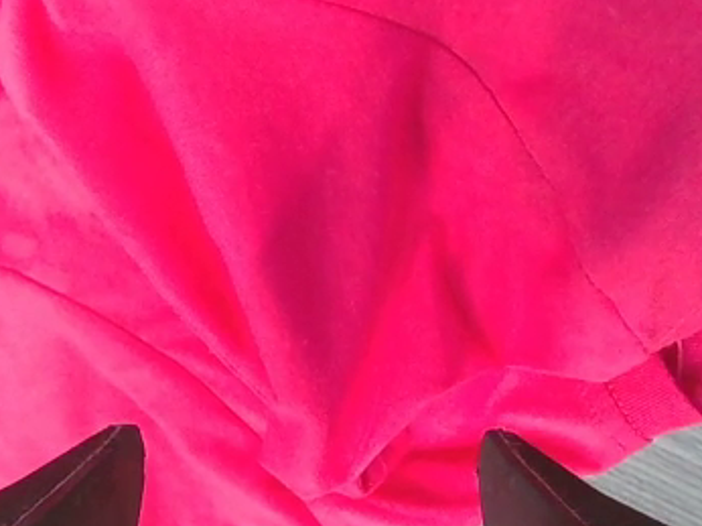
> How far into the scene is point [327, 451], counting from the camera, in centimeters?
It's 19.3 centimeters away.
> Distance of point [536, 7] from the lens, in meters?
Its depth is about 0.178 meters.
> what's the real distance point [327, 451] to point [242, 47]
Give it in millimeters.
Around 97 millimeters, point to point.
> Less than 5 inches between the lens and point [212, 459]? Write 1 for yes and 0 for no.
0
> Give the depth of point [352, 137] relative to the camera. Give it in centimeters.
Roughly 19.0 centimeters from the viewpoint.
